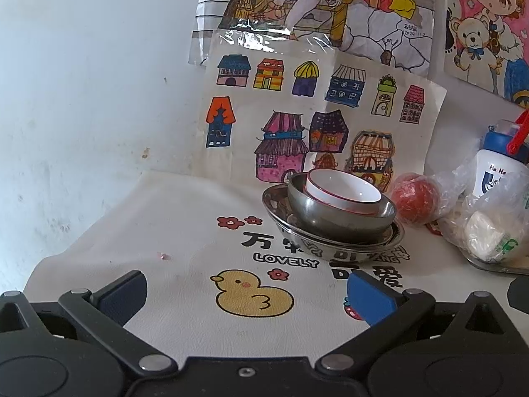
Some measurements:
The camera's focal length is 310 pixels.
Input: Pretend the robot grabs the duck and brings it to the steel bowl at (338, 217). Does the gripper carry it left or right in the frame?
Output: right
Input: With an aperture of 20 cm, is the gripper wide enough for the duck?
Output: yes
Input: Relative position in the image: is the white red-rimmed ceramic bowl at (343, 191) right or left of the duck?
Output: right
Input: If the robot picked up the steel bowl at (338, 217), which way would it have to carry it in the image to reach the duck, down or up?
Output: down
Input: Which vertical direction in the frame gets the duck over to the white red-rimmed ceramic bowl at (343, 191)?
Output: up
